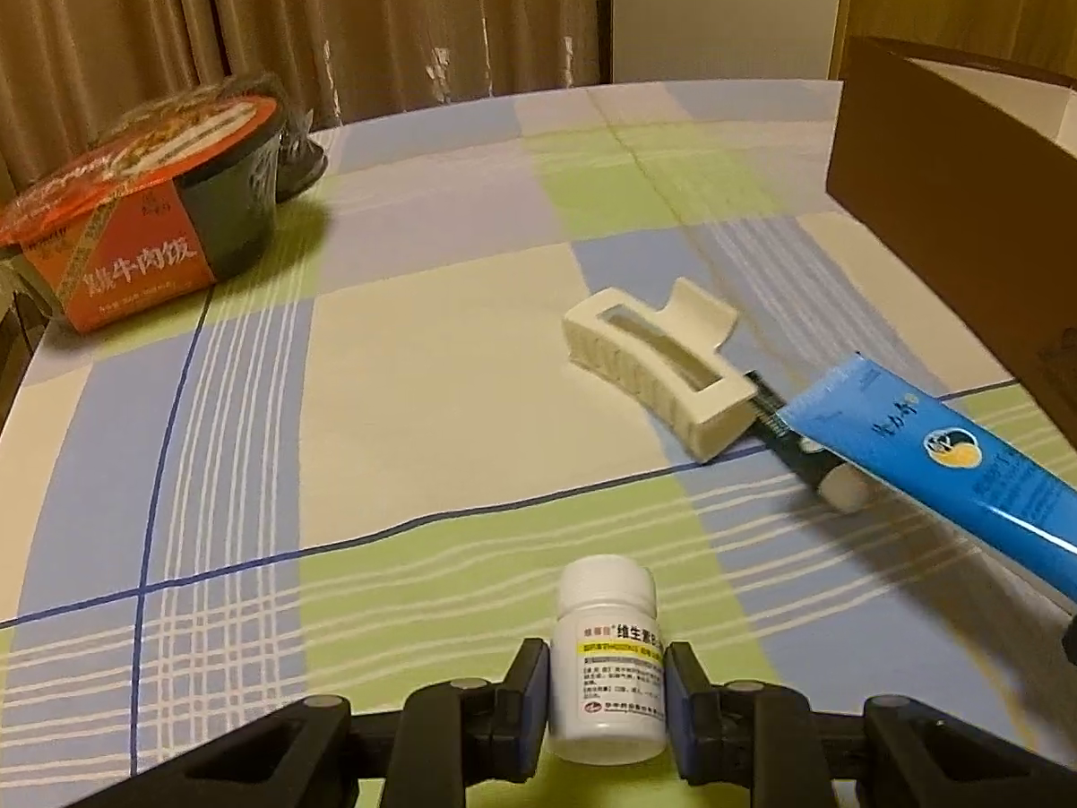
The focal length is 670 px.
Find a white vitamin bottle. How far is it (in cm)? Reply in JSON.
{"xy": [611, 666], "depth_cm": 14.3}
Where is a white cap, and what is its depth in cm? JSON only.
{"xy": [845, 488], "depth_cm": 23.4}
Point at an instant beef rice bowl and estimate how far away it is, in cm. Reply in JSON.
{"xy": [145, 219], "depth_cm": 26.9}
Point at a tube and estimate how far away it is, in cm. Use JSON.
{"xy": [956, 469], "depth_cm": 17.3}
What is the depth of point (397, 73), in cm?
118.1
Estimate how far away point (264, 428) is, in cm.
26.9
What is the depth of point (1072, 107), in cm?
38.0
